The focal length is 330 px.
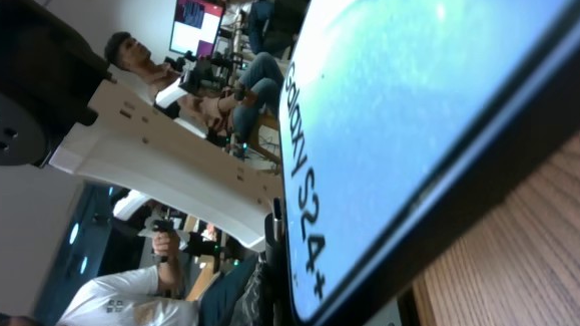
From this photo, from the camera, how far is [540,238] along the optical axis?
0.248 metres

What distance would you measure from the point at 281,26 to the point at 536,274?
3.370 m

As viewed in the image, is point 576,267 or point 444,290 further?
point 444,290

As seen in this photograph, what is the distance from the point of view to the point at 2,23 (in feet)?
0.620

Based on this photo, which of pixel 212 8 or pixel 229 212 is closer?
pixel 229 212

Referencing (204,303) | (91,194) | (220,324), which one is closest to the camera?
(220,324)

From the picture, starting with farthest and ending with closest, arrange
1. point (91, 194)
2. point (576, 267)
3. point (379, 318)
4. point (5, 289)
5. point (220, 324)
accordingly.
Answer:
point (91, 194) > point (5, 289) > point (220, 324) > point (379, 318) > point (576, 267)

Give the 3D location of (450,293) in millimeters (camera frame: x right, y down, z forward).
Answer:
(152, 124, 309)

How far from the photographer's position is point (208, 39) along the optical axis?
2.642 m

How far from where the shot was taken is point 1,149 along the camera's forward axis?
7.47 inches

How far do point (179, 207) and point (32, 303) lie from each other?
13.979ft

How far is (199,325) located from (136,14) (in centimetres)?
328.5

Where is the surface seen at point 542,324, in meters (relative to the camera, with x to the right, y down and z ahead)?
(0.182, 0.116, 0.235)

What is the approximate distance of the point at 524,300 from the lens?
24.9 cm

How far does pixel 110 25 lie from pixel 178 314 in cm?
329.7

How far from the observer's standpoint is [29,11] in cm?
20.4

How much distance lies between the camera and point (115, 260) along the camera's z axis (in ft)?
12.561

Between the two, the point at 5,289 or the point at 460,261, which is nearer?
the point at 460,261

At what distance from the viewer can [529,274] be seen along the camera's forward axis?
0.820ft

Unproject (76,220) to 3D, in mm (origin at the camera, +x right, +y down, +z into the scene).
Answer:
(-2471, 661, 3717)

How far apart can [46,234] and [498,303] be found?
436.5cm

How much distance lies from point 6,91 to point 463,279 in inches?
14.50

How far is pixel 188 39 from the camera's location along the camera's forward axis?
2646 mm
